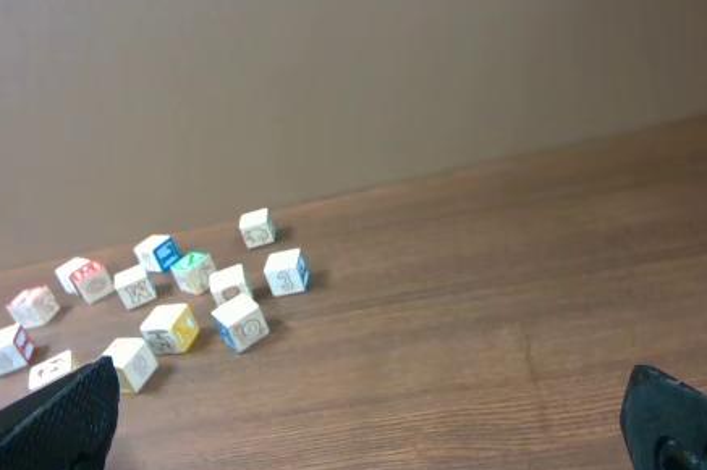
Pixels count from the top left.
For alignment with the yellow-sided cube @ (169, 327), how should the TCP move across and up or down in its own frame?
162mm to the left; 196mm down
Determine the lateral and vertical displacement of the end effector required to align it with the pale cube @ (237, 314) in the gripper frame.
105mm to the left; 180mm down
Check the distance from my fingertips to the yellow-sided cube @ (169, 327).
approx. 366mm
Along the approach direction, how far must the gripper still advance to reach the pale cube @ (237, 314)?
approx. 260mm
